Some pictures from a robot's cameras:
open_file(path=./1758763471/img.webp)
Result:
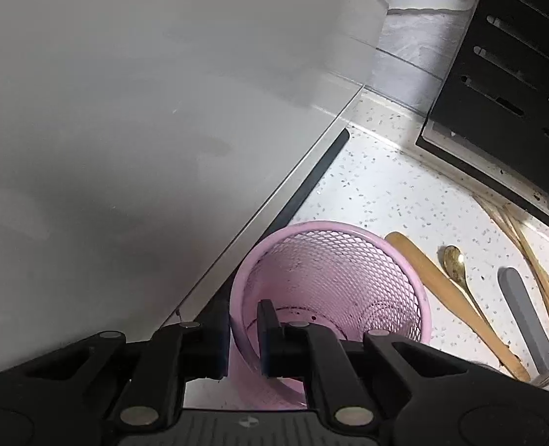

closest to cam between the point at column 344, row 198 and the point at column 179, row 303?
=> the point at column 179, row 303
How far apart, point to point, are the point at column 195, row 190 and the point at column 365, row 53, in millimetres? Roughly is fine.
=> approx. 215 mm
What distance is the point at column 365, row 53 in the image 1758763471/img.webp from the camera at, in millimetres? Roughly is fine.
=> approx. 271 mm
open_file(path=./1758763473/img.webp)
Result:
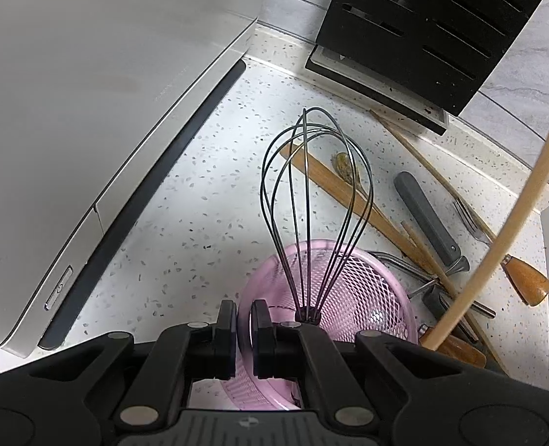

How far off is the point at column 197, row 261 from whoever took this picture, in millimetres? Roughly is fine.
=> approx. 263 mm
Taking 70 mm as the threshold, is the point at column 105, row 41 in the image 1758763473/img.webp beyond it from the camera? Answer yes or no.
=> yes
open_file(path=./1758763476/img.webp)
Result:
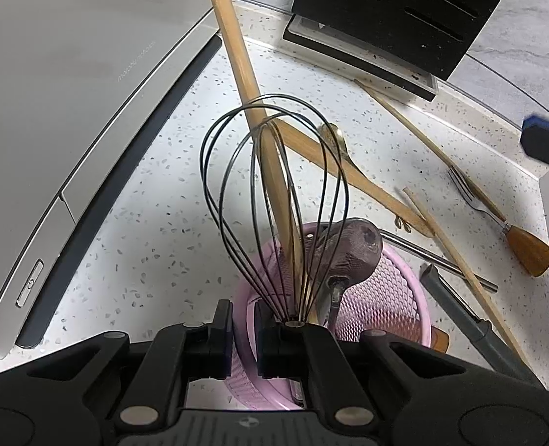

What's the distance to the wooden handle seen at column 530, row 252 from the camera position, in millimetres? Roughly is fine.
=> approx. 306 mm
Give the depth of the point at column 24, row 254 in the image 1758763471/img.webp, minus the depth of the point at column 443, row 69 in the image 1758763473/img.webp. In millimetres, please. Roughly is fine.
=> -231 mm
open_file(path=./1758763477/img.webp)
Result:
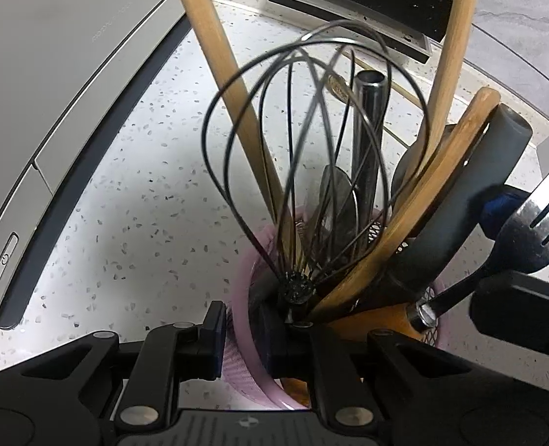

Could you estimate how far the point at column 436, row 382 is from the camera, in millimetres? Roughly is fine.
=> approx. 66 mm
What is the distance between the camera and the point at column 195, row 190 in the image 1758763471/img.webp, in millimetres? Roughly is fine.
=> approx. 130 mm
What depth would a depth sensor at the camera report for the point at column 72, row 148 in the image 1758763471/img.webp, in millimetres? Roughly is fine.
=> approx. 67 mm
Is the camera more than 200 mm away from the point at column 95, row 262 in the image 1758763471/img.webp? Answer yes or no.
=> no
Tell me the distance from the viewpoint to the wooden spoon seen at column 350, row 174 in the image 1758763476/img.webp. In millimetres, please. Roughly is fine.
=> approx. 312 mm
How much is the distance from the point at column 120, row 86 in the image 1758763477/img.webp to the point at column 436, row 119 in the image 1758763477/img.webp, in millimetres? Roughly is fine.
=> approx. 212 mm
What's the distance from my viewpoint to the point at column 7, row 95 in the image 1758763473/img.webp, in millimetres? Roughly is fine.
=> approx. 88 mm
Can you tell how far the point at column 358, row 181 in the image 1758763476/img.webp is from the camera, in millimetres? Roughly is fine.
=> approx. 310 mm
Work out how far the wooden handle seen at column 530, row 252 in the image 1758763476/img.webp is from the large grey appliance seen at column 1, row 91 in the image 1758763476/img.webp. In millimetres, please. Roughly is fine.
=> approx. 421 mm
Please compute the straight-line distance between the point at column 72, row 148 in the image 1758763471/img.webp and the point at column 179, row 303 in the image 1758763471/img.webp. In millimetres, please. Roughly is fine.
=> approx. 121 mm
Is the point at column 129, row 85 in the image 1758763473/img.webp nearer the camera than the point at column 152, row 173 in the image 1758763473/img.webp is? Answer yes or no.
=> yes
